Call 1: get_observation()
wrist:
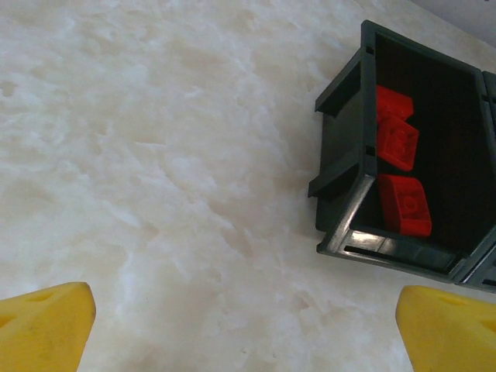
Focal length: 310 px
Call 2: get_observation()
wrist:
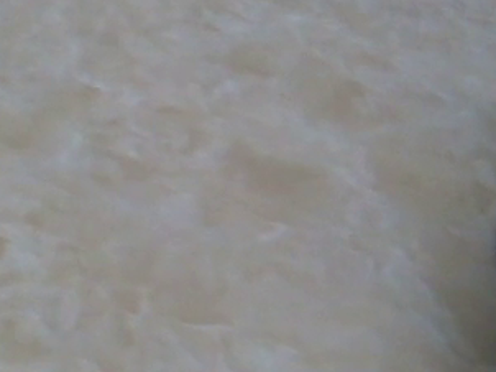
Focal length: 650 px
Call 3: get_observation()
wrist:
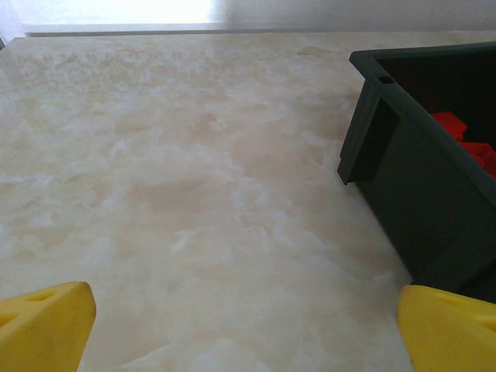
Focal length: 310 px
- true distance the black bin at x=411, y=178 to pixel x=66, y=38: 41.9 centimeters
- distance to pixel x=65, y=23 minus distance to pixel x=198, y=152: 15.0 centimeters
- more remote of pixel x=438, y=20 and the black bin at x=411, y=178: Pixel x=438, y=20
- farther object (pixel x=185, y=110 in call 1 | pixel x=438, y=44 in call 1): Pixel x=438, y=44 in call 1
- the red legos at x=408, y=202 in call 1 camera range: 25.8 centimeters
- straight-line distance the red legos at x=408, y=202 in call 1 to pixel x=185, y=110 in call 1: 20.4 centimeters
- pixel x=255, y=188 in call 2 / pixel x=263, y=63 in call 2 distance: 10.1 centimeters
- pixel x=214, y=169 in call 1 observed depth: 24.4 centimeters
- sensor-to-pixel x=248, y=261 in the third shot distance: 17.6 centimeters
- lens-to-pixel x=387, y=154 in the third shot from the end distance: 26.9 centimeters
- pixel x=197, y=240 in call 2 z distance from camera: 32.0 centimeters
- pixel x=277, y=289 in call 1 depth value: 22.2 centimeters
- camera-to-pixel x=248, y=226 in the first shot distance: 23.4 centimeters
